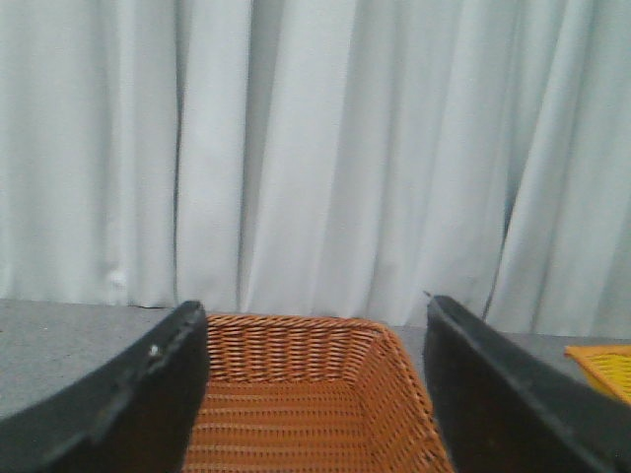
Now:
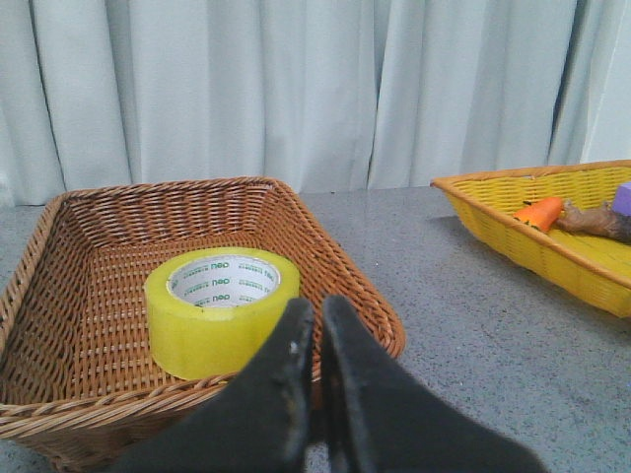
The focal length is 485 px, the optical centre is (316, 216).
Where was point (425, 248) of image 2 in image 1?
hidden
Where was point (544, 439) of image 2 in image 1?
out of view
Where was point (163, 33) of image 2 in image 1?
[290, 159]
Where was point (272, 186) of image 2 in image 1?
[380, 335]
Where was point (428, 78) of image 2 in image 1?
[564, 218]
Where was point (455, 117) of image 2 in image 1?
[595, 264]
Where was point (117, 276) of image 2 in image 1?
[207, 426]
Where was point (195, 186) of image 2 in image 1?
[299, 325]
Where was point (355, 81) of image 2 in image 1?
[481, 218]
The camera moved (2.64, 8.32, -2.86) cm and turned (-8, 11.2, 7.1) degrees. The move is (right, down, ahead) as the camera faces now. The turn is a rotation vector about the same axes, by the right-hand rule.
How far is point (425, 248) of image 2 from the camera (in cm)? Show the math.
Match in image 1: hidden, so can't triangulate
Depth ≈ 57.5 cm
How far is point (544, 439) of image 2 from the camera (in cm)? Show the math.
Match in image 1: out of view, so can't triangulate
Depth ≈ 31.8 cm
